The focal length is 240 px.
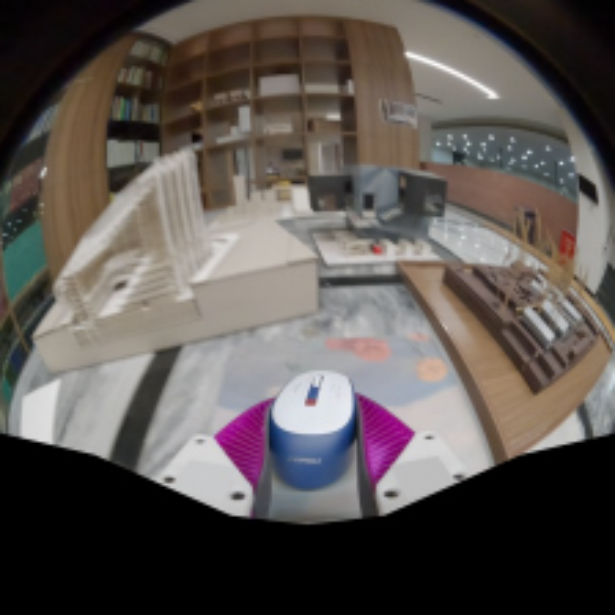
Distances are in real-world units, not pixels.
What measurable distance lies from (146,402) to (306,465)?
212 mm

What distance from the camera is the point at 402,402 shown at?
0.217 metres

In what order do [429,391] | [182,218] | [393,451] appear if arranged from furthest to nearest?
[182,218], [429,391], [393,451]

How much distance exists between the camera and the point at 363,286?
0.426 meters

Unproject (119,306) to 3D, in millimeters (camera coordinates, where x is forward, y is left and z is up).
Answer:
(250, 255, 1)

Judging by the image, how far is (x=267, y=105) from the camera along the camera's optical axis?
2.033 m

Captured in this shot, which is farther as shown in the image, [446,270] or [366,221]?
[366,221]

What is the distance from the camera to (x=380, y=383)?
0.793 feet

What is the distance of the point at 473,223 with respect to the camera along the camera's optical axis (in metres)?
1.016

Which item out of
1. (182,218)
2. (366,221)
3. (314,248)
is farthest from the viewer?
(314,248)

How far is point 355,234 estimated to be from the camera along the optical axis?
548 mm

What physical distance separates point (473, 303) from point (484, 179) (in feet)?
19.505

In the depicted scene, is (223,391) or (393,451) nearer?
(393,451)

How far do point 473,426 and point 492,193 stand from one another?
5.935 metres

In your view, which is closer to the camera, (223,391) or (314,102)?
(223,391)

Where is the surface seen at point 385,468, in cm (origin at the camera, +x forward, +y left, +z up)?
(7.7, -3.1, -6.5)

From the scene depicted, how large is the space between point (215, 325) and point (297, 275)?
0.428ft

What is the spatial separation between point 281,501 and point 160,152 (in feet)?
9.821

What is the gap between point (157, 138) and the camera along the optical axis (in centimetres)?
177.7

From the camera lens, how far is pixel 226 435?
10.2 cm

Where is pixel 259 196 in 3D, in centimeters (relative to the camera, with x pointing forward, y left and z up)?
(132.4, 29.3, 66.7)

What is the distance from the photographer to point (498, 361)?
23.2 centimetres

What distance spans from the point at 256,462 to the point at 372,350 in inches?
8.95
